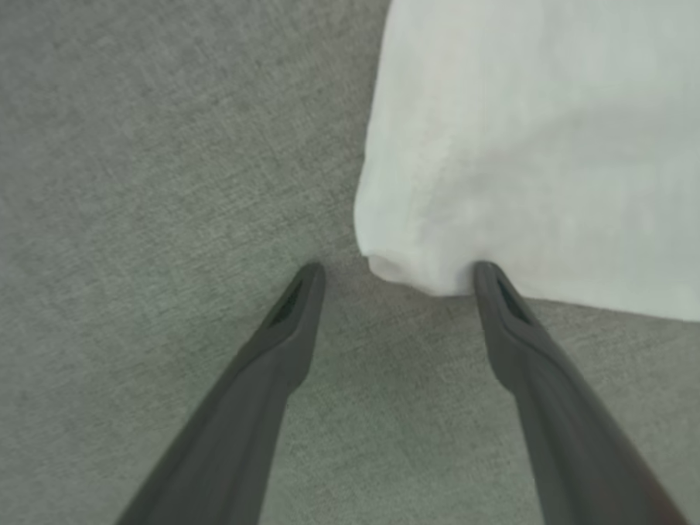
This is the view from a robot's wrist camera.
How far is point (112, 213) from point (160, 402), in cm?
5.9 cm

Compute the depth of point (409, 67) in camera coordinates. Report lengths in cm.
7.9 cm

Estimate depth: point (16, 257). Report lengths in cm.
11.1 cm

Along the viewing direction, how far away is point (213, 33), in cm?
8.3 cm

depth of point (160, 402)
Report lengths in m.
0.120 m

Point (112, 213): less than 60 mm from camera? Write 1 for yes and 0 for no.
0

